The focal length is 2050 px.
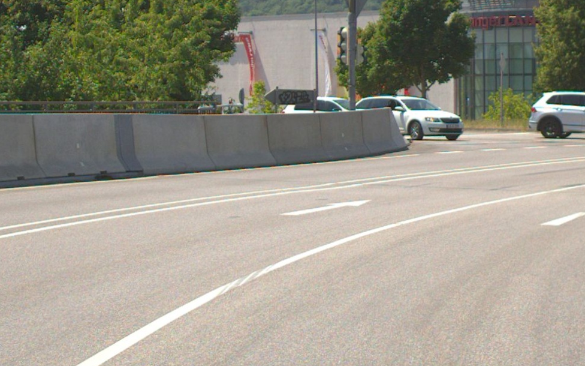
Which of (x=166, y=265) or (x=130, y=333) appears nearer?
(x=130, y=333)

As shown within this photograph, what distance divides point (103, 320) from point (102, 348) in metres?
1.64

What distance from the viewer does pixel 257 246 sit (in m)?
22.4

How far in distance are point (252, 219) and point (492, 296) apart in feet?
32.3

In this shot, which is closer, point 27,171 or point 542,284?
point 542,284

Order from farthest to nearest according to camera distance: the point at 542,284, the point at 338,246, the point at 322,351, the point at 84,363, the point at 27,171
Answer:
the point at 27,171 > the point at 338,246 > the point at 542,284 > the point at 322,351 > the point at 84,363

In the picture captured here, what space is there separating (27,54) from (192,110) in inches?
163

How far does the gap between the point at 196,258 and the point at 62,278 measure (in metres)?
2.70

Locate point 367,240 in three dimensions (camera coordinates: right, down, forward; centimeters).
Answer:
(86, 65, 2349)

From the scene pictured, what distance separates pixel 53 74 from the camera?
46967 millimetres

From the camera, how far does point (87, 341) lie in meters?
13.5

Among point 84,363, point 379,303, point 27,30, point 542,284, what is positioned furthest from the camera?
point 27,30

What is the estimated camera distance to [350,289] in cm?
1754

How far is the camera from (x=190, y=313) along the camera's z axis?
1542cm

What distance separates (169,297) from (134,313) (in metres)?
1.26

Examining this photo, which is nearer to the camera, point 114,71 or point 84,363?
point 84,363

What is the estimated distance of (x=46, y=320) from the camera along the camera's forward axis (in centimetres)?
1472

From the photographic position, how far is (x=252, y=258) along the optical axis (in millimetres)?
20579

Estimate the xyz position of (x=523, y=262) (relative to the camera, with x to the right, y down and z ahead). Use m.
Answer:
(2.34, 0.80, 20.77)

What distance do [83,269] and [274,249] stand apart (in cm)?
352

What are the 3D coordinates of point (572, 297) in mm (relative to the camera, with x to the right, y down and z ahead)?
(2353, 956, 17278)

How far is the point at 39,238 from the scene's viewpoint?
22653 millimetres

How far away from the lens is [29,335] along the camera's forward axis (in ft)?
45.3
